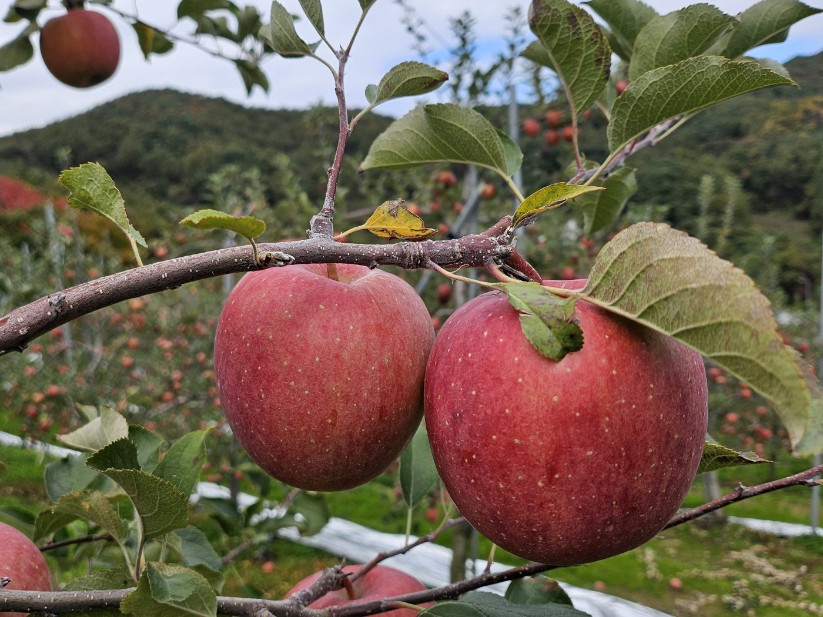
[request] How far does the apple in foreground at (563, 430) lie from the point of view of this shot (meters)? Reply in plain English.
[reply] The depth of the apple in foreground at (563, 430) is 0.289 m.
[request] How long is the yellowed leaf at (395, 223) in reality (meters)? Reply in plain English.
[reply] The actual length of the yellowed leaf at (395, 223) is close to 0.033 m.
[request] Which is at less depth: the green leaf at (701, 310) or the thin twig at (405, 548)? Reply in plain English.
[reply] In the comparison between the green leaf at (701, 310) and the thin twig at (405, 548), the closer to the camera is the green leaf.
